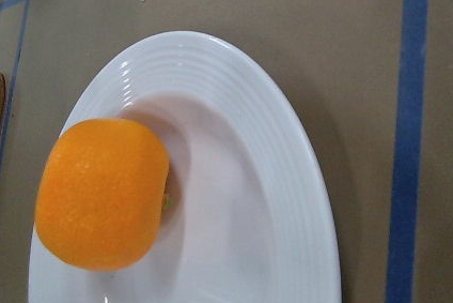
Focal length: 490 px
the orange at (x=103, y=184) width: 2.3 inches.
